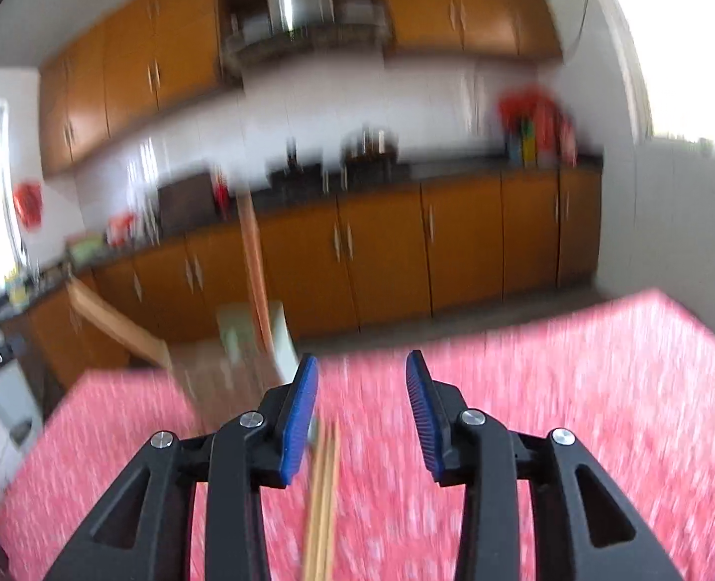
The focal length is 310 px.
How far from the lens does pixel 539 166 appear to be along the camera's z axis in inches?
51.40

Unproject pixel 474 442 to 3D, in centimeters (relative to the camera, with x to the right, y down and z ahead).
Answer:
(3.0, 3.9, 6.7)

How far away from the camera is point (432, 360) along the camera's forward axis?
0.406 meters

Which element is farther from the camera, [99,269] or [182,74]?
[99,269]

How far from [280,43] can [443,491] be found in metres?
1.650

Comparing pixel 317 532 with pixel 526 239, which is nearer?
pixel 317 532

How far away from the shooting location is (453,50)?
1186mm

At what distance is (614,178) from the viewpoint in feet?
3.753

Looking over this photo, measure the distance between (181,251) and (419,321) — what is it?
1.222 meters

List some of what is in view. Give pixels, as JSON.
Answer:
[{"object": "upright chopstick", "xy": [252, 259]}, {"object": "holder", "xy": [254, 331]}]

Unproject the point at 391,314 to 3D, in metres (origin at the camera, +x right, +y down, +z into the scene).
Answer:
(0.166, 0.120, 1.503)

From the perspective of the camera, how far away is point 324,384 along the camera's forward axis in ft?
1.303

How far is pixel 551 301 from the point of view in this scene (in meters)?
1.503

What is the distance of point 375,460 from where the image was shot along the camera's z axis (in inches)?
10.83

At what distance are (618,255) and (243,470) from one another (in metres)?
1.931

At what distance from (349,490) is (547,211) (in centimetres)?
156.1

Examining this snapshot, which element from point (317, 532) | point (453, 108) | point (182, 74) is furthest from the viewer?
point (453, 108)

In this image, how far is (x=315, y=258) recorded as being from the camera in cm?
135.4
